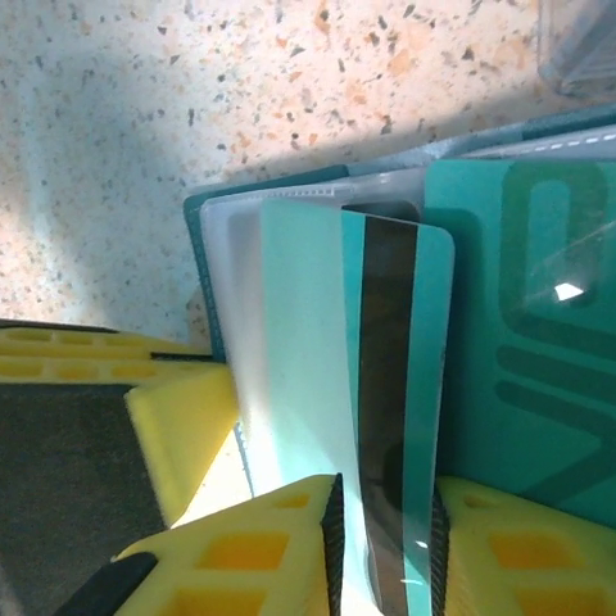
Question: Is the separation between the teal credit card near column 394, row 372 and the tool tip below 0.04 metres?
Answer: yes

